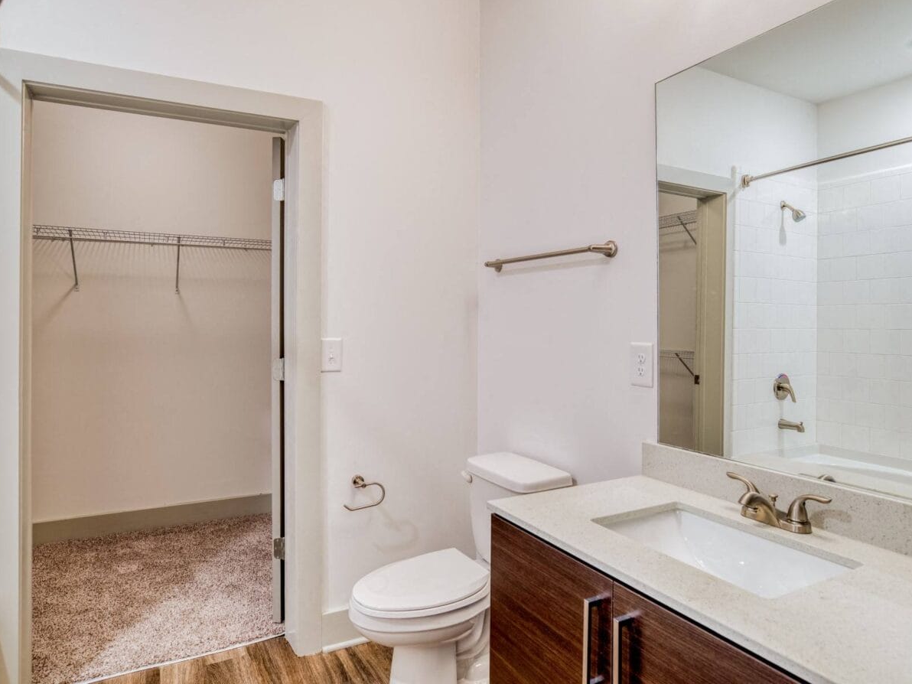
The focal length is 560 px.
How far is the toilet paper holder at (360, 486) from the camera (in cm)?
212.1
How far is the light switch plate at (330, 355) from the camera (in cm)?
209.2
